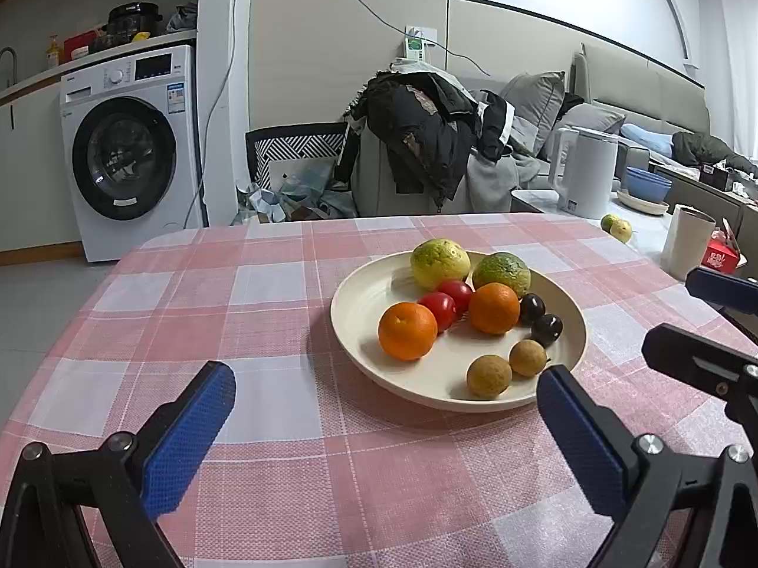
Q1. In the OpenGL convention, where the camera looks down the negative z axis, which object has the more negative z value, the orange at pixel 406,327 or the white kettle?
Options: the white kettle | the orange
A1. the white kettle

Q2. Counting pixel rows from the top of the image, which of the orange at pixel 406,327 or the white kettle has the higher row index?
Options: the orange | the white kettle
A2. the orange

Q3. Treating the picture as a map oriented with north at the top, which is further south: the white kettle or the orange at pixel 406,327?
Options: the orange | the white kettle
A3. the orange

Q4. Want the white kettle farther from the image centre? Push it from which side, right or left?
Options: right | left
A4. left

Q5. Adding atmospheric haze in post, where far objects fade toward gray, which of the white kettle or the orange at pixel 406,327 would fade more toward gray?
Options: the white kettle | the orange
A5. the white kettle

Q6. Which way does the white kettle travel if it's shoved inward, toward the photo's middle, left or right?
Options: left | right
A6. left

